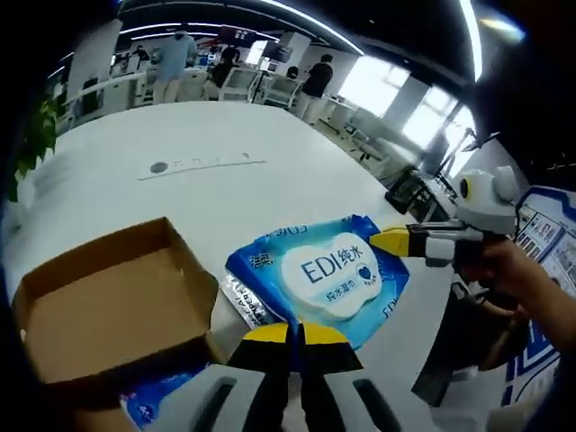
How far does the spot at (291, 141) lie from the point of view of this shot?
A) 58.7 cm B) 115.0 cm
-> A
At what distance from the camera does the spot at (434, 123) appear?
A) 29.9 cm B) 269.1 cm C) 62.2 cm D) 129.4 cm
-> B
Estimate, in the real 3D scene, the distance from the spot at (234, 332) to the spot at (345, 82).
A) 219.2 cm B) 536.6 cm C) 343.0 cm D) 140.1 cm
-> B
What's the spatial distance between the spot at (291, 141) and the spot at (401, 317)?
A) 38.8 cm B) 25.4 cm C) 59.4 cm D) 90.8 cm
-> C
